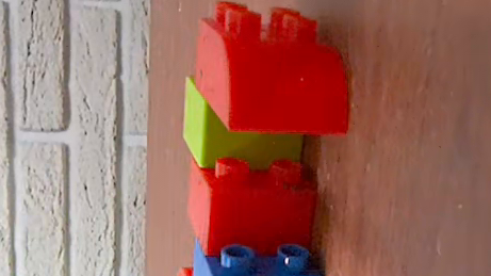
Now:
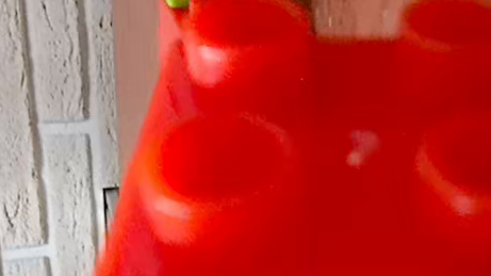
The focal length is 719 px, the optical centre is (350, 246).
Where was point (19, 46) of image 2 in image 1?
[60, 222]
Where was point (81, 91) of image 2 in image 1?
[112, 263]
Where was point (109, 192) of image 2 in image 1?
out of view
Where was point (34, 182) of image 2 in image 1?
out of view
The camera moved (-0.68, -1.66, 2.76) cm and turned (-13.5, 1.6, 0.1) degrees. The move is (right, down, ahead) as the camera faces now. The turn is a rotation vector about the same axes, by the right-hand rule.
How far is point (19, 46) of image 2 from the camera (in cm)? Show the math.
In image 1: (60, 222)
Lens distortion: small, but non-square pixels can throw off triangulation
Depth ≈ 61.3 cm
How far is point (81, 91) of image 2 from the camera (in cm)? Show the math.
In image 1: (112, 263)
Lens distortion: small, but non-square pixels can throw off triangulation
Depth ≈ 64.9 cm
